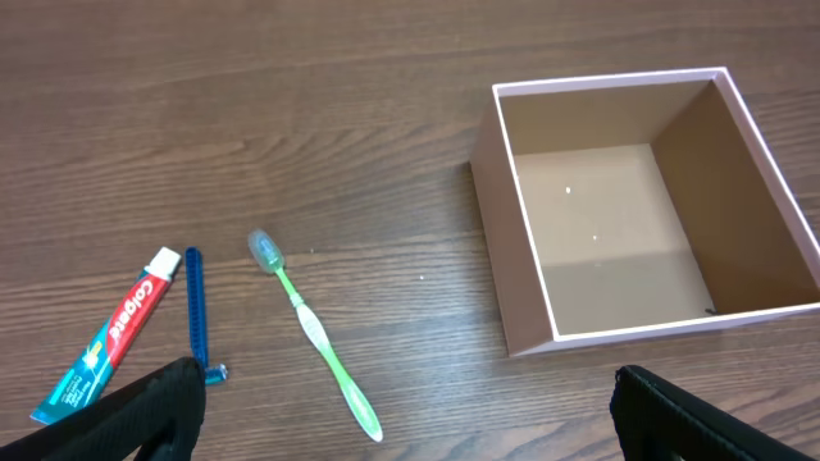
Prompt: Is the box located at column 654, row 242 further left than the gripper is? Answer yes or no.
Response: No

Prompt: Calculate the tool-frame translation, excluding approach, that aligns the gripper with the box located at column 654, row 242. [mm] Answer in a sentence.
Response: The sideways and vertical offset from the gripper's axis to the box located at column 654, row 242 is 219 millimeters right and 101 millimeters down.

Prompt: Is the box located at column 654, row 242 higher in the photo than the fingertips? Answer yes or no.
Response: Yes.

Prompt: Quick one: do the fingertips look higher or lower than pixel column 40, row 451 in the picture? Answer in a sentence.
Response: In the picture, the fingertips appear higher than pixel column 40, row 451.

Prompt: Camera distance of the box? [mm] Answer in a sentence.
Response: In camera coordinates, the box has a depth of 373 millimeters.

